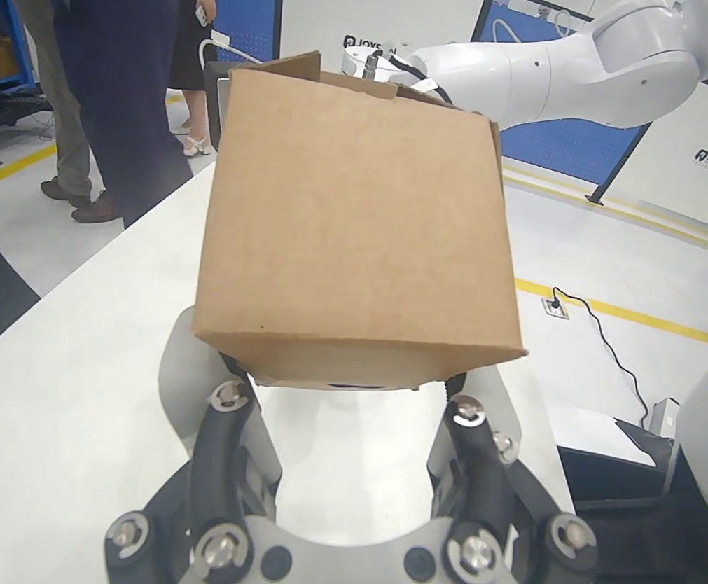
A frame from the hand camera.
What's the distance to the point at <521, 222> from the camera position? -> Somewhere near 236 centimetres.
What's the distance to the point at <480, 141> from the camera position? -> Somewhere near 10 centimetres.
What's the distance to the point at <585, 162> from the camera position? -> Somewhere near 289 centimetres.
